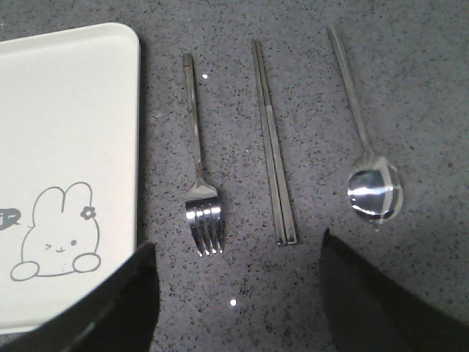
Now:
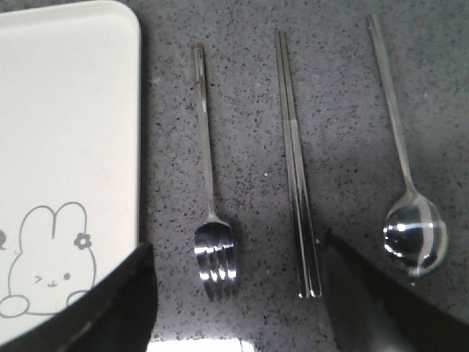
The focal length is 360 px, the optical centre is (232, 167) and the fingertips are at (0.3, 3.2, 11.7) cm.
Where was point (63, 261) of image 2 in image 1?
[70, 230]
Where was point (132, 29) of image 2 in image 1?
[132, 46]
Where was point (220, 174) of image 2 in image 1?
[208, 153]
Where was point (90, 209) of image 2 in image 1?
[95, 187]
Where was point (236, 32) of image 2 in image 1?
[219, 44]
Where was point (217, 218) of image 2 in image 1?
[205, 188]
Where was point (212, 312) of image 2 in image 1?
[202, 264]
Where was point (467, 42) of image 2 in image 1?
[411, 39]
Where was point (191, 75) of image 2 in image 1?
[182, 78]
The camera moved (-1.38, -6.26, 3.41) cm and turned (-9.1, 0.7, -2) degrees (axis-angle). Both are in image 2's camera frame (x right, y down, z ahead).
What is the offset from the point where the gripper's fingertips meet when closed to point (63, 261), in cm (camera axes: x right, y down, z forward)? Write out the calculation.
Same point in image 1: (70, 230)
Lens distortion: small
Without the rotation = (70, 230) rotated by (9.1, -0.7, 2) degrees = (66, 167)
Disparity in y = 167 − 261 = -94 px
Pixels from centre = 167 − 167 = 0 px
Depth = (focal length × move down − pixels from centre × move ahead) ÷ disparity = (360 × (-6.26) − 0 × 3.41) ÷ (-94) = (-2253.6 − 0) ÷ (-94) = -2253.6 ÷ (-94) = 24.0 cm
Right of the camera = (x − centre x) × depth ÷ focal length = (63 − 232) × 24.0 ÷ 360 = -11.3 cm
Down from the camera = (y − centre y) × depth ÷ focal length = (261 − 167) × 24.0 ÷ 360 = 6.3 cm
Offset = (right, down, depth) − fingertips = (-11.3, 6.3, 24.0) − (0.3, 3.2, 11.7) = (-11.6, 3.1, 12.3) cm
Between the fingers? no
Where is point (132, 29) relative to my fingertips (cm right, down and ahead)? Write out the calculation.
Same point in image 1: (132, 46)
Lens distortion: small
Without the rotation = (132, 46) rotated by (9.1, -0.7, 2) degrees = (126, -26)
Disparity in y = -26 − 29 = -55 px
Pixels from centre = -26 − 167 = -193 px
Depth = (focal length × move down − pixels from centre × move ahead) ÷ disparity = (360 × (-6.26) − (-193) × 3.41) ÷ (-55) = (-2253.6 − (-658.13)) ÷ (-55) = -1595.47 ÷ (-55) = 29.0 cm
Right of the camera ≈ -7.9 cm
Down from the camera ≈ -11.0 cm
Offset = (right, down, depth) − fingertips = (-7.9, -11.0, 29.0) − (0.3, 3.2, 11.7) = (-8.2, -14.2, 17.3) cm
Between the fingers? no
